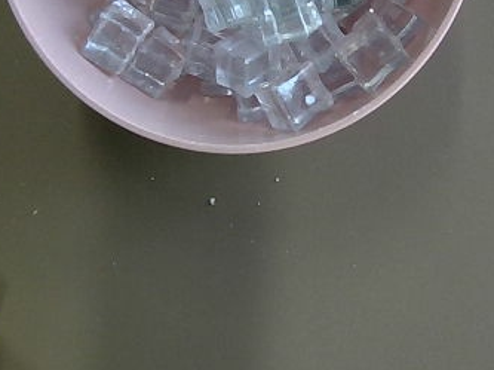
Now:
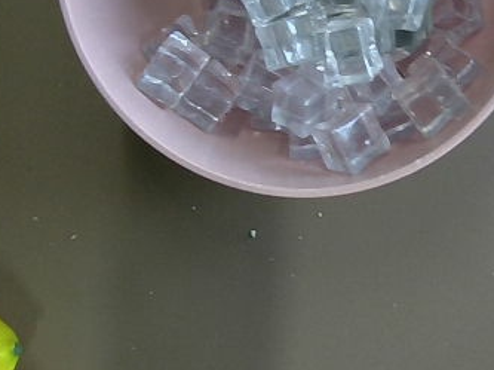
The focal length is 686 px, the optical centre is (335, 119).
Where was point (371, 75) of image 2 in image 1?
[308, 30]
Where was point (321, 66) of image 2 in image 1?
[260, 24]
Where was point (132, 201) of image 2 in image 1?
[92, 174]
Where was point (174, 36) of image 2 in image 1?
[117, 3]
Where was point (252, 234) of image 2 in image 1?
[211, 201]
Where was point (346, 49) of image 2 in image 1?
[284, 7]
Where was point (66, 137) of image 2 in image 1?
[23, 113]
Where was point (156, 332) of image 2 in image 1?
[120, 302]
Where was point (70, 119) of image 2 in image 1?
[27, 95]
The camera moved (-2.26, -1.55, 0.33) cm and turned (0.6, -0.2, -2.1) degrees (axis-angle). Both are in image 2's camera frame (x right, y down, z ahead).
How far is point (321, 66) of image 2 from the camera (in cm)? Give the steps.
Match in image 1: (260, 24)
Lens distortion: small
With the camera's turn undone = (260, 24) rotated by (-0.6, 0.2, 2.1) degrees = (266, 29)
Parallax in x = 266 - 321 = -55 px
Pixels from centre = 266 - 335 = -69 px
Depth = (focal length * move right - pixels from centre * move ahead) / parallax = (686 * (-2.26) - (-69) * 0.33) / (-55) = (-1550.36 - (-22.77)) / (-55) = -1527.59 / (-55) = 27.8 cm
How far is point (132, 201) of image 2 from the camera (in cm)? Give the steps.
Match in image 1: (92, 174)
Lens distortion: small
With the camera's turn undone = (92, 174) rotated by (-0.6, 0.2, 2.1) degrees = (93, 172)
Parallax in x = 93 - 132 = -39 px
Pixels from centre = 93 - 335 = -242 px
Depth = (focal length * move right - pixels from centre * move ahead) / parallax = (686 * (-2.26) - (-242) * 0.33) / (-39) = (-1550.36 - (-79.86)) / (-39) = -1470.5 / (-39) = 37.7 cm
